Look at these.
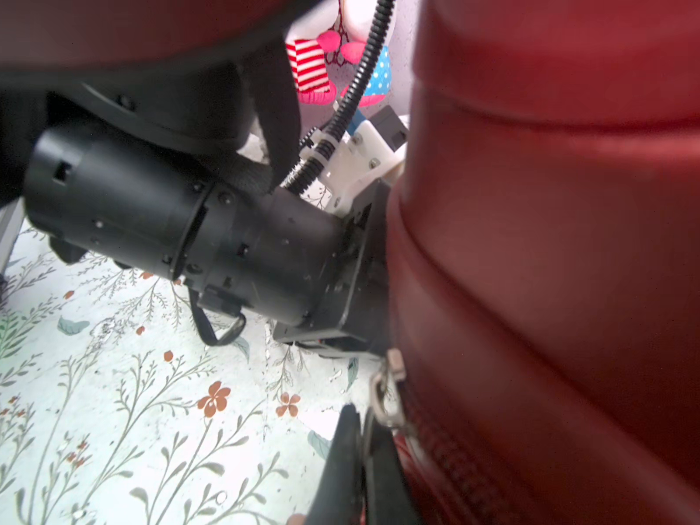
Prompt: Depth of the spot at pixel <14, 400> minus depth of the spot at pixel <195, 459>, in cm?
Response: 3

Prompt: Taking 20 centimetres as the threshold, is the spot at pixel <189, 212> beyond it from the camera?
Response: no

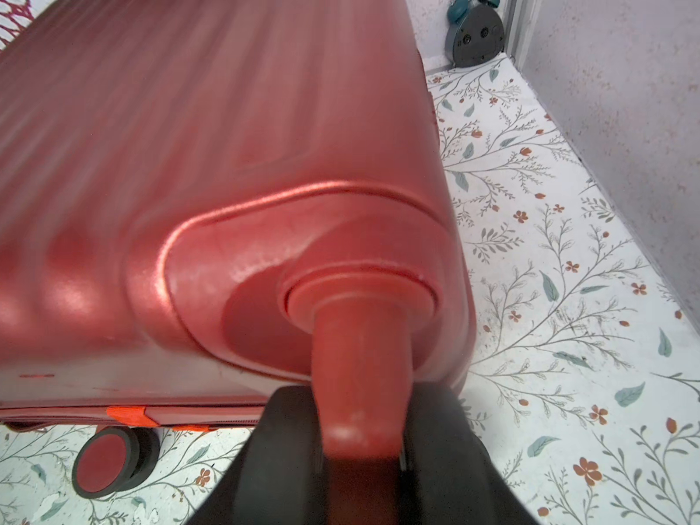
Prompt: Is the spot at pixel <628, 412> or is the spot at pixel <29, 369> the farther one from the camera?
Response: spot at pixel <628, 412>

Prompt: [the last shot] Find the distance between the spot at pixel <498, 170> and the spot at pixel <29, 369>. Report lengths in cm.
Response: 46

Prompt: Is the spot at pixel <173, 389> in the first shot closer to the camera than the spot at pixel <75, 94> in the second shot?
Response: no

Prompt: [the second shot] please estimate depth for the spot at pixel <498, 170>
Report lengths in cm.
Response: 40

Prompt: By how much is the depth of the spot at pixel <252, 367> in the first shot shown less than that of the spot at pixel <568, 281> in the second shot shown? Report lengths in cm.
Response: 11

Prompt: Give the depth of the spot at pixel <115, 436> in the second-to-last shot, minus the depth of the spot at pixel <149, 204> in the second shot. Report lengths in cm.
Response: 10

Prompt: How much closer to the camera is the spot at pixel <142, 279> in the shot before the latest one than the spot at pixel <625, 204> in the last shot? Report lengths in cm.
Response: 10

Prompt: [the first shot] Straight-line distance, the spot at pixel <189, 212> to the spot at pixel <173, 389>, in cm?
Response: 14

